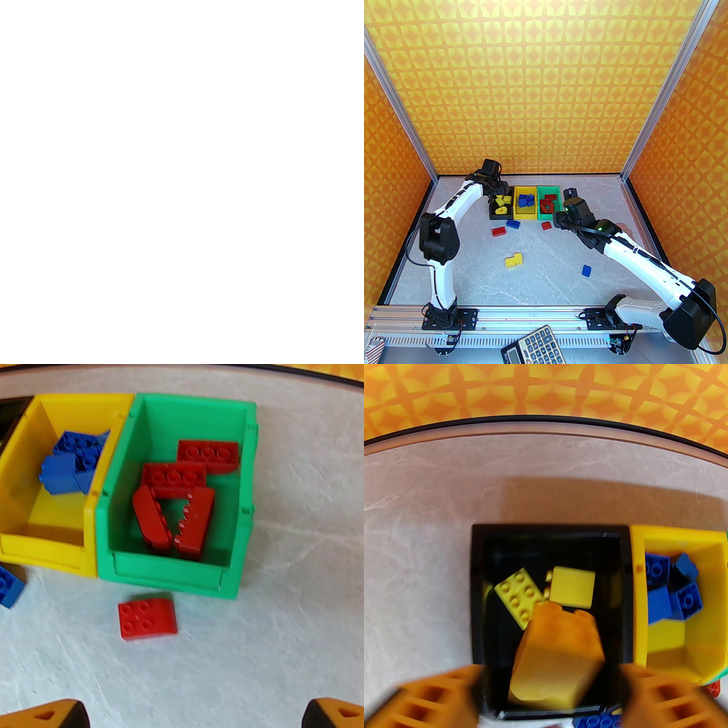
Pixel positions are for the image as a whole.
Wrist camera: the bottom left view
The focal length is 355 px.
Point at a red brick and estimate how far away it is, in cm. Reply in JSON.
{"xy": [147, 619], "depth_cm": 29.4}
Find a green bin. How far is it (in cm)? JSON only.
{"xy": [173, 571], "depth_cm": 28.8}
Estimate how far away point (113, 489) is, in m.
0.28
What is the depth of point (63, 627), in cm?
31.2
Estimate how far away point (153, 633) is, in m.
0.29
